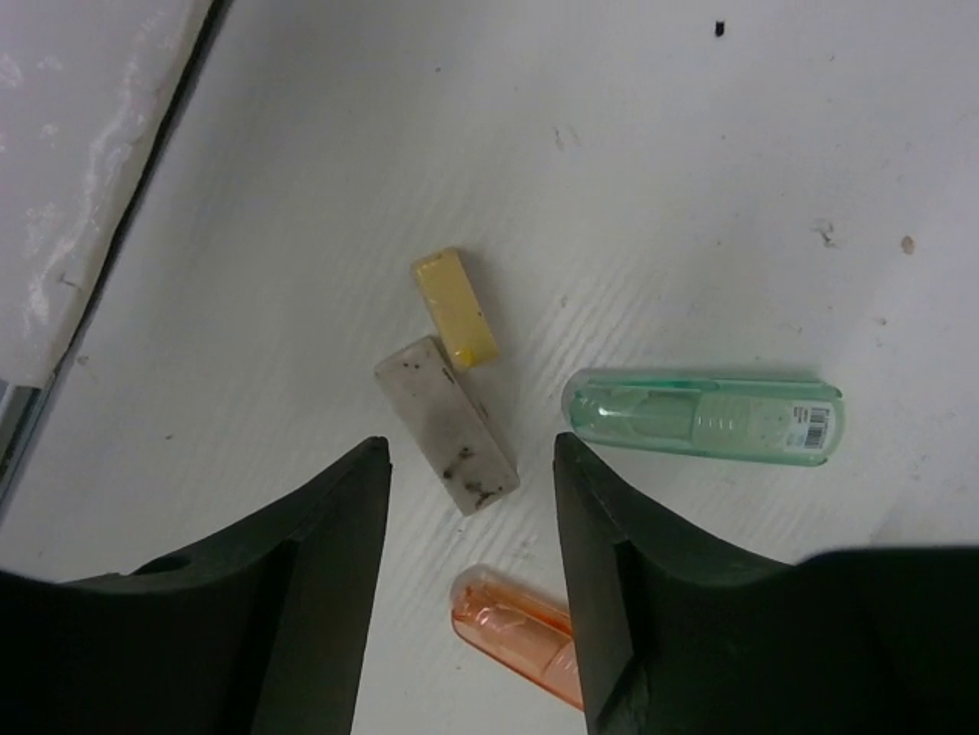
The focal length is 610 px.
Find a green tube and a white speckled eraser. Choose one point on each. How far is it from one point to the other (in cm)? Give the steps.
Green tube: pixel (776, 421), depth ~ 18.4 cm
White speckled eraser: pixel (416, 378), depth ~ 17.7 cm
Difference across the image ~ 11.0 cm
Depth difference = 18.4 - 17.7 = 0.7 cm
Distance = sqrt(difference across the image**2 + depth difference**2) = sqrt(11.0**2 + 0.7**2) = 11.0 cm
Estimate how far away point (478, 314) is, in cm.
16.4
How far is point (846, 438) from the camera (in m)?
0.201
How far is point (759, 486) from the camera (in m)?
0.203
